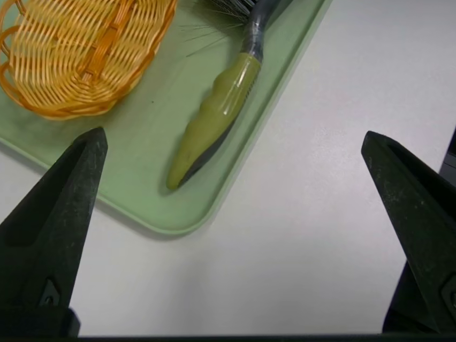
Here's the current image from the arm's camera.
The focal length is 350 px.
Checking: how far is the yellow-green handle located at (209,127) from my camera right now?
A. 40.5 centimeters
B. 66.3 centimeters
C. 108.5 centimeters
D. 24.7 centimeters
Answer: D
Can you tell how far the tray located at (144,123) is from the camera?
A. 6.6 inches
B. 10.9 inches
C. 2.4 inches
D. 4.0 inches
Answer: B
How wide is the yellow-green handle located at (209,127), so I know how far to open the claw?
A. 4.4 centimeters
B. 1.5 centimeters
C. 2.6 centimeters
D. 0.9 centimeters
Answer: C
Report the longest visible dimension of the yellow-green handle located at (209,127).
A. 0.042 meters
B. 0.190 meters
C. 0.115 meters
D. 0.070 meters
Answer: C
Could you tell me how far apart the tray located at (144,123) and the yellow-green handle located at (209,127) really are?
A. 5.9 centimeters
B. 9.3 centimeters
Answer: A
